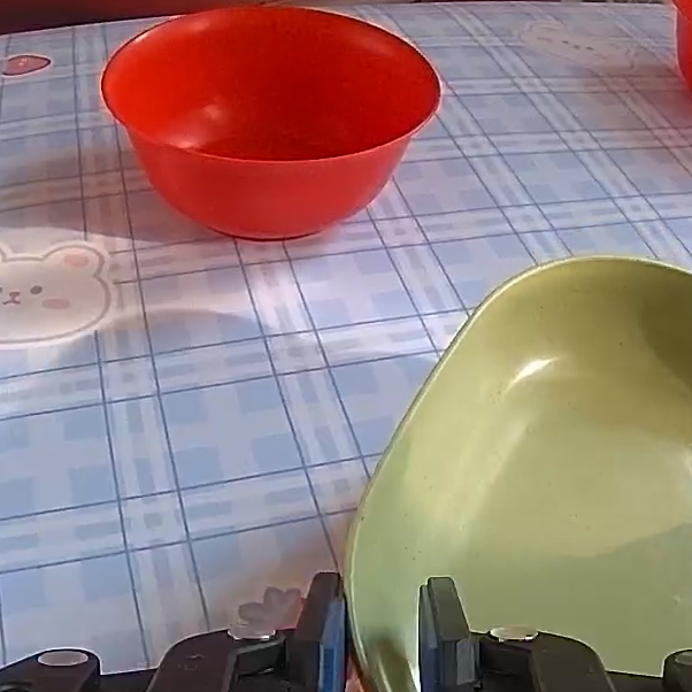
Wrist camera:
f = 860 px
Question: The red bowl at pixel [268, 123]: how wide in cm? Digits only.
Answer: 10.7

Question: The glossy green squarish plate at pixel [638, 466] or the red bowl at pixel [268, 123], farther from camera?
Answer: red bowl

